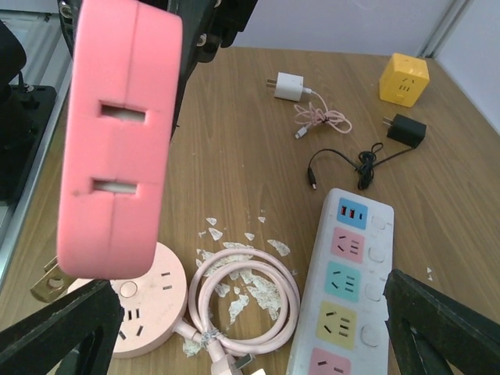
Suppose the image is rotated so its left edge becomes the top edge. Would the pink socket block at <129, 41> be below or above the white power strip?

above

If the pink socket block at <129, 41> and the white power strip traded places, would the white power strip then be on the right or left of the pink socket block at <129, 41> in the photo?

left

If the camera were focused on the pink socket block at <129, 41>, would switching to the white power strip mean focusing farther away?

yes

